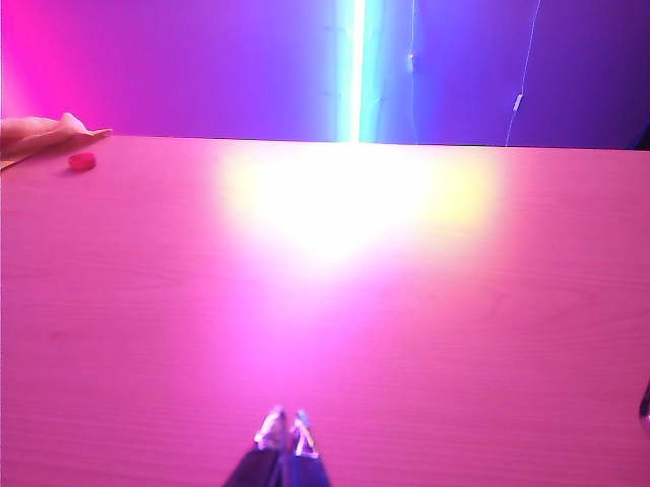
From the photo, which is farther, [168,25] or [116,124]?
[116,124]

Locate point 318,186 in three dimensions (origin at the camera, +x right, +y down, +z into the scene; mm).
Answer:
(-19, -73, 569)

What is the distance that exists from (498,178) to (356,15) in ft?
4.317

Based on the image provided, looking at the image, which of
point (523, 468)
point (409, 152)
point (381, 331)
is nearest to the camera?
point (523, 468)

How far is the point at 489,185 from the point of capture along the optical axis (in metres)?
0.574

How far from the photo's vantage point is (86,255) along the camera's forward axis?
1.398ft

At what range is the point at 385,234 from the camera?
463mm

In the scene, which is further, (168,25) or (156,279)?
(168,25)

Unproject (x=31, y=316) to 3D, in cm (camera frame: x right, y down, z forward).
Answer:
(-22.8, 5.4, 35.1)

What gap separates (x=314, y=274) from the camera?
40.0cm

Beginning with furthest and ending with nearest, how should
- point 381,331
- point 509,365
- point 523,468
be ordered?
point 381,331, point 509,365, point 523,468

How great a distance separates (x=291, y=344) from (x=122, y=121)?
1927mm

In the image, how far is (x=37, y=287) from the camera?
15.00 inches

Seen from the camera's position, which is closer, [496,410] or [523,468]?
[523,468]

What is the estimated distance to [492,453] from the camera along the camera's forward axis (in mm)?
252

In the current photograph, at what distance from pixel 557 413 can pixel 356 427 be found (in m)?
0.120

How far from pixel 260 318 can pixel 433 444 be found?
0.509 ft

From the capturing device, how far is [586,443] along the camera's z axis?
0.257 metres

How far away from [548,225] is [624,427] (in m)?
0.253

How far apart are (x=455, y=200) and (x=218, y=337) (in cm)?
32.5

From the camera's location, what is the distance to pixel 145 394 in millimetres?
286

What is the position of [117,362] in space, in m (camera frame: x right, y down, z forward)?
(-0.144, 0.079, 0.309)

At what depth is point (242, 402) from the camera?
0.281 m
